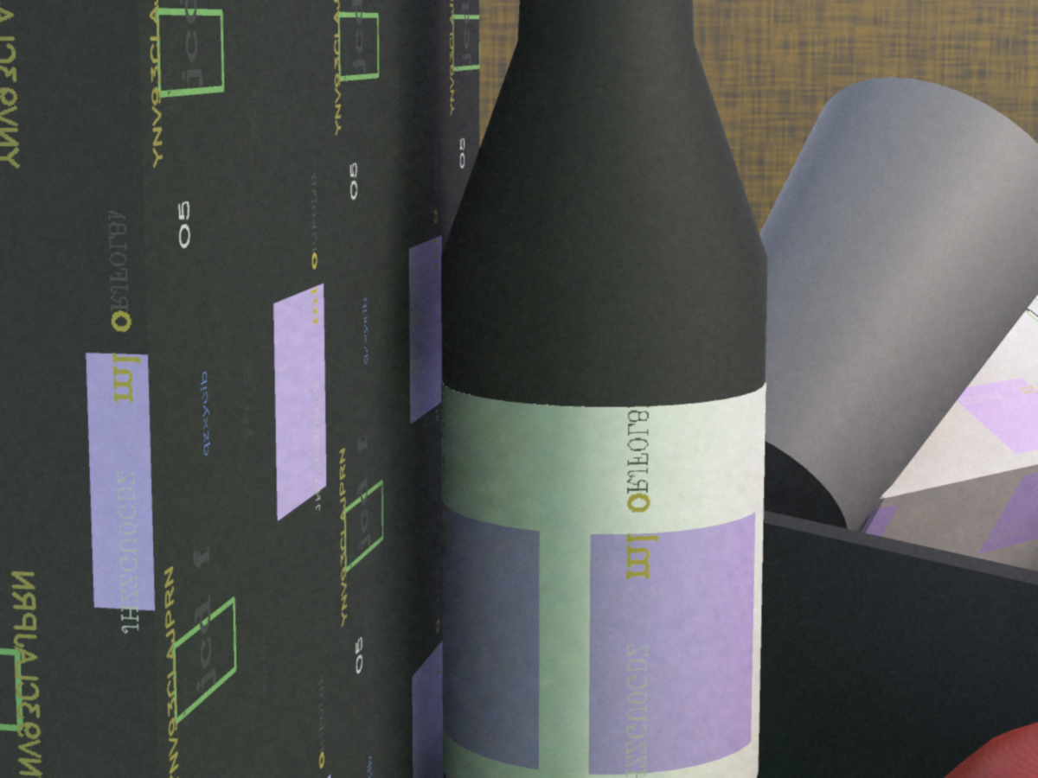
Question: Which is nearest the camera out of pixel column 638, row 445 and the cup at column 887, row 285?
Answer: pixel column 638, row 445

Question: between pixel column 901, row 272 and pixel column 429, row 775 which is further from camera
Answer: pixel column 901, row 272

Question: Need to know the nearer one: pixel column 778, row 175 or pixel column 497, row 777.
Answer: pixel column 497, row 777

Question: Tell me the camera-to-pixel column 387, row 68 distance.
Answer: 38.0 centimeters

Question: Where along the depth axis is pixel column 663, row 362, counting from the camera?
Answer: 37.5 centimeters

